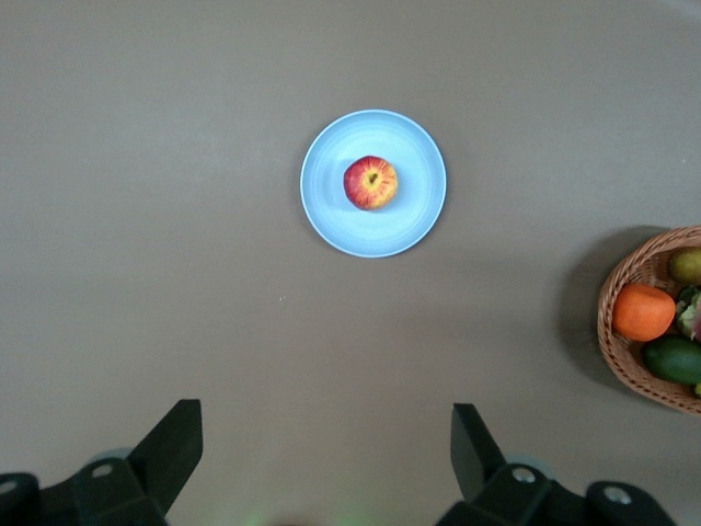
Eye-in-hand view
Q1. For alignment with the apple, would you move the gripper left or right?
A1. Right

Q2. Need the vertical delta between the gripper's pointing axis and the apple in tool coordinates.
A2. Up: 13.5 centimeters

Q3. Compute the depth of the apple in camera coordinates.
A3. 53.2 centimeters

